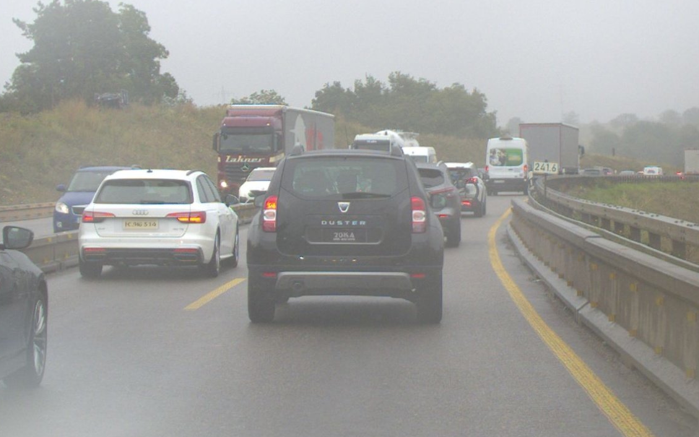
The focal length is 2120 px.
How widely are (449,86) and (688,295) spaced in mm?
2020

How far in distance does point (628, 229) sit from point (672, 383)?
1015 millimetres

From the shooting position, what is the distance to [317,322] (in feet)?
61.4

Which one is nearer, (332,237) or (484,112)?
(484,112)

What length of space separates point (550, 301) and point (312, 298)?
570cm

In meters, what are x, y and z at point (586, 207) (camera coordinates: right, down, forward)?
(1.53, -0.07, 13.71)

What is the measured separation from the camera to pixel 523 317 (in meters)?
13.6

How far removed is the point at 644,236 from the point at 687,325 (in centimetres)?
63

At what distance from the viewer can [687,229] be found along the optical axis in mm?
13618

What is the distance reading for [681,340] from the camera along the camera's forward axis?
13.5 meters

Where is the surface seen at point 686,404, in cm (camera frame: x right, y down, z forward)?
(214, 118, 1353)

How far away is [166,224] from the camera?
26.5 metres

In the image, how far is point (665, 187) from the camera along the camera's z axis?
13603 mm

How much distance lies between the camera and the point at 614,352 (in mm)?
13628

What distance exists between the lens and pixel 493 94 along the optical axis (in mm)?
13598

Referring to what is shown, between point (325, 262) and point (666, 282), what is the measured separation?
5.64 meters

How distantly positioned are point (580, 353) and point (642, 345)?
16.3 inches

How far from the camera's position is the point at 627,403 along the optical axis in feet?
44.5

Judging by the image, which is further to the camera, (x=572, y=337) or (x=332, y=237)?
(x=332, y=237)

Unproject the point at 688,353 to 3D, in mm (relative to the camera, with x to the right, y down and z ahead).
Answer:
(2161, 858, 13579)
